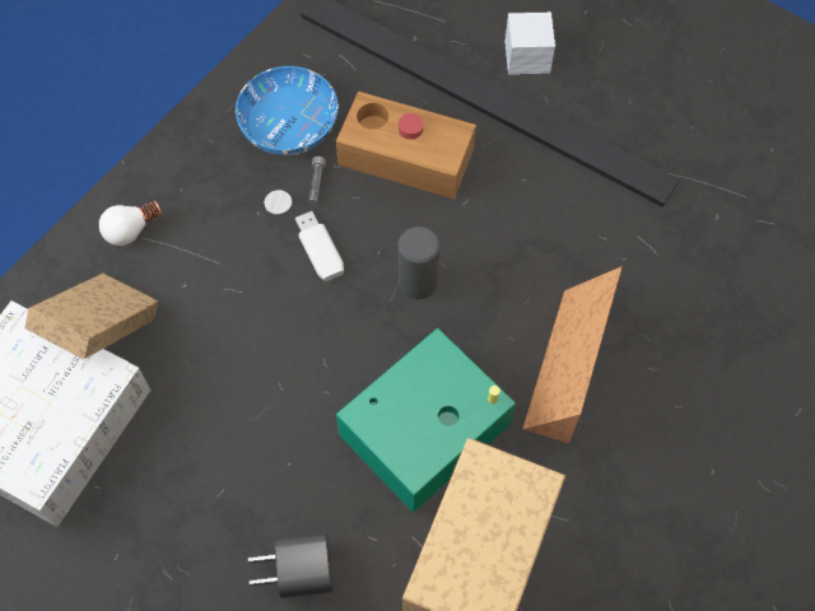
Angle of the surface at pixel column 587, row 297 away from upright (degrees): 30
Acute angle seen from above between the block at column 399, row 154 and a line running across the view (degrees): 19
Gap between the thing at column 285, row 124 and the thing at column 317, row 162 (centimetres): 0.6
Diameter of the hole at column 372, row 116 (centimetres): 2.1
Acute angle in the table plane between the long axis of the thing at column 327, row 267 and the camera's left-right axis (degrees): 65
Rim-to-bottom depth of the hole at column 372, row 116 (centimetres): 1.5
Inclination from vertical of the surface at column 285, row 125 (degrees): 90
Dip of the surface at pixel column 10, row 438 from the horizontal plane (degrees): 0
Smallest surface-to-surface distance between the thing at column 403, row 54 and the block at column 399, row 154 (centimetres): 2.8
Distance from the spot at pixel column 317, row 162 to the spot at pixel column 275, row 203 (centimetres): 3.9
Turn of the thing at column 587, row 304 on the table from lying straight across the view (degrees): 72
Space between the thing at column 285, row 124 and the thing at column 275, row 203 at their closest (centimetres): 2.4
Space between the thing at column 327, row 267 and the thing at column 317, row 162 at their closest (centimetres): 0.8
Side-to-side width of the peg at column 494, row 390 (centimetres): 0.6
